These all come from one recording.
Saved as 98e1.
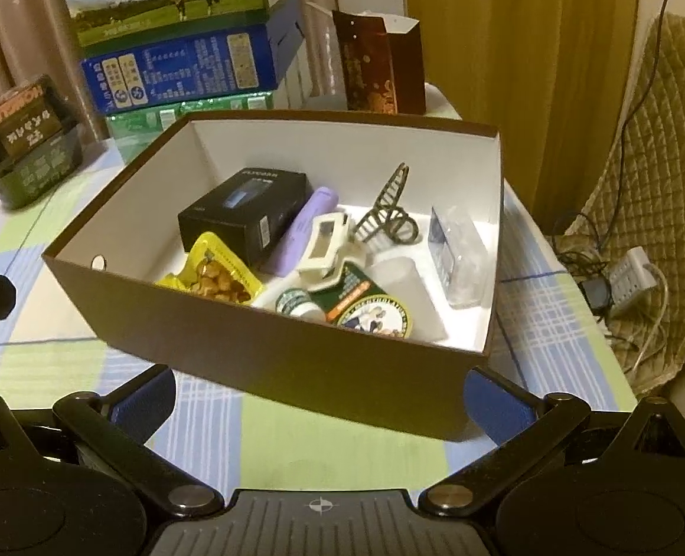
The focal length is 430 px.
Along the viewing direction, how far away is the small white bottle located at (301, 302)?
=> around 35.7 cm
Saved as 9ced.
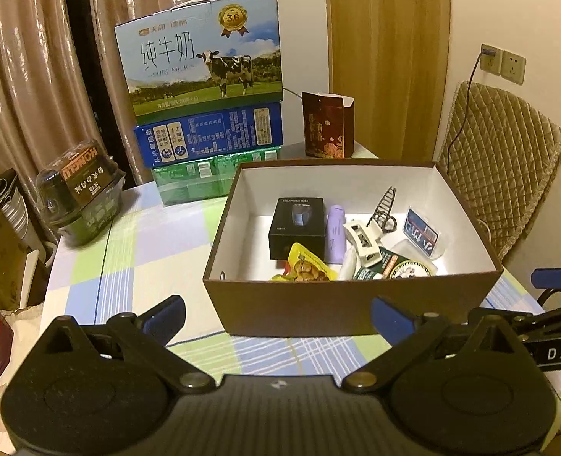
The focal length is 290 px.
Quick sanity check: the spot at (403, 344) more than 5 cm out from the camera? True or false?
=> true
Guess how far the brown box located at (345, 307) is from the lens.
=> around 29.4 cm
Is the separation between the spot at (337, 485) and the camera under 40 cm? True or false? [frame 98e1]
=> true
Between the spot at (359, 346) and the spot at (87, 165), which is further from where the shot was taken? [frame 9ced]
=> the spot at (87, 165)
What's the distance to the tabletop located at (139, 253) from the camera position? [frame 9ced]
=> around 48.0 cm
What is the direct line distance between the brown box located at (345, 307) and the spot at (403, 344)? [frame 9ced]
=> around 22.9 cm
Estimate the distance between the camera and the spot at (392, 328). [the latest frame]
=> around 10.7 cm
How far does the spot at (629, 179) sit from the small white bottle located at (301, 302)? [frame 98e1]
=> around 73.4 cm
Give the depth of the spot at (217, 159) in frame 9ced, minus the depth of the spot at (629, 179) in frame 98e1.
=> -19.3 cm
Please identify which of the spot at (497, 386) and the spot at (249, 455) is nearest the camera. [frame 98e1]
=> the spot at (497, 386)
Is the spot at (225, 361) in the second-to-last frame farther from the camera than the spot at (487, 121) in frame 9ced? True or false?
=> false
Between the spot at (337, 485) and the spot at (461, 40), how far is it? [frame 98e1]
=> around 64.5 cm
